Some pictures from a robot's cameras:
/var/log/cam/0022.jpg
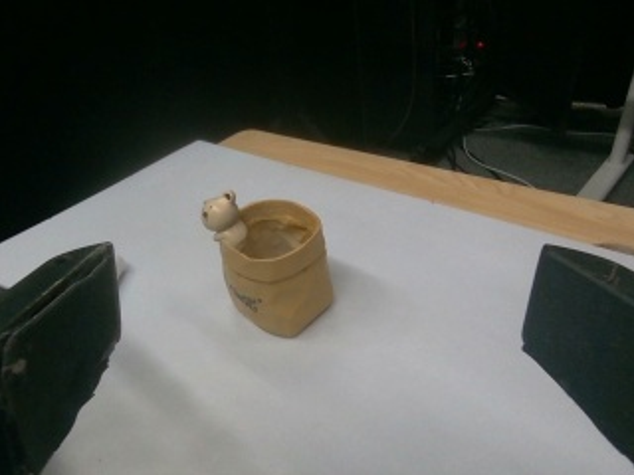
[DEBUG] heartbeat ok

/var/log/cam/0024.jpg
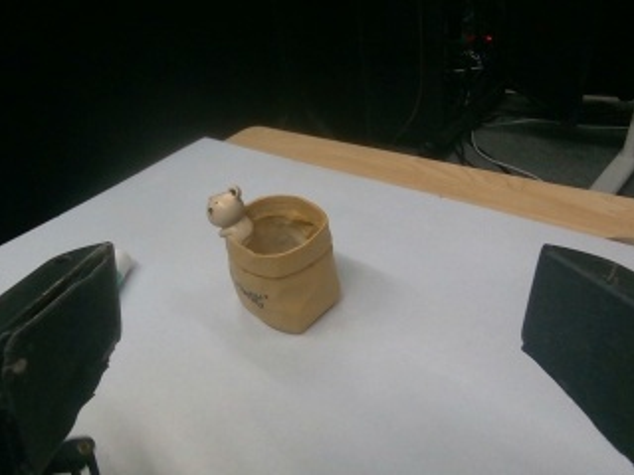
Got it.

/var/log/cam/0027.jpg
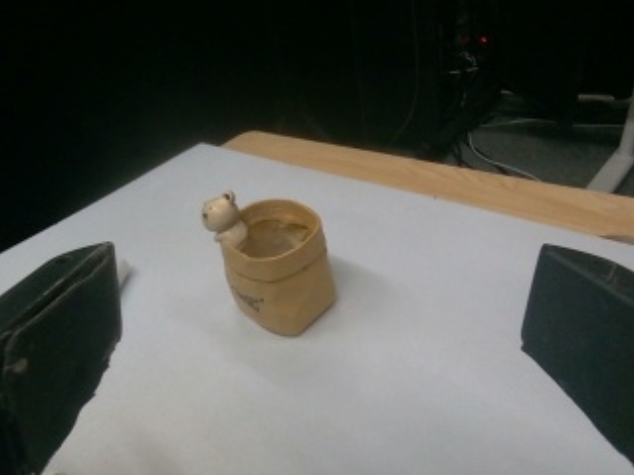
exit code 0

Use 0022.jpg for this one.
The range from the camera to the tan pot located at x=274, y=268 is one foot.
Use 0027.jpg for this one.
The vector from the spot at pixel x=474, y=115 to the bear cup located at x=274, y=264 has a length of six feet.
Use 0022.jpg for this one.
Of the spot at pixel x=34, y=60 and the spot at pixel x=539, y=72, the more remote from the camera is the spot at pixel x=539, y=72.
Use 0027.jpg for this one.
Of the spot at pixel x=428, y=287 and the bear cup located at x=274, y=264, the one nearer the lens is the bear cup located at x=274, y=264.
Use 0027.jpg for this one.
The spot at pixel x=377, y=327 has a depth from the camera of one foot.
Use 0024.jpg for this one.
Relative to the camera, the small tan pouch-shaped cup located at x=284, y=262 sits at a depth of one foot.
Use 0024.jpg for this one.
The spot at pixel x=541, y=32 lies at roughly five feet from the camera.
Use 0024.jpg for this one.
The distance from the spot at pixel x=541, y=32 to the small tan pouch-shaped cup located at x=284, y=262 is six feet.
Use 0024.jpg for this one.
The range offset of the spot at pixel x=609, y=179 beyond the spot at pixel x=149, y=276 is three feet.
